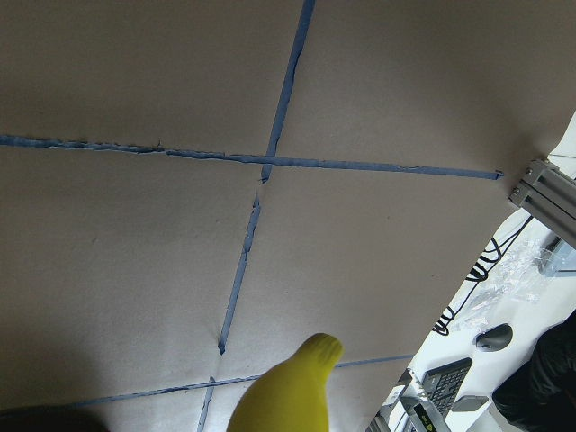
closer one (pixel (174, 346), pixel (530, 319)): pixel (174, 346)
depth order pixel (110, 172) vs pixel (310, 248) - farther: pixel (310, 248)
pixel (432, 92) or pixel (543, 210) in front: pixel (432, 92)
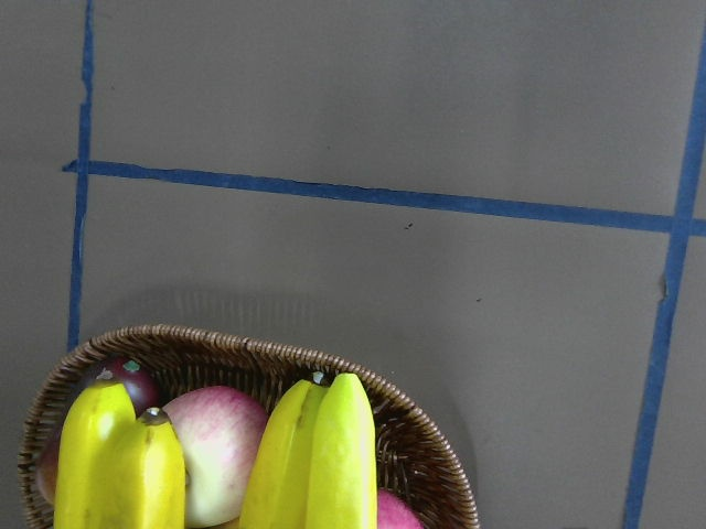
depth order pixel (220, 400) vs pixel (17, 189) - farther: pixel (17, 189)
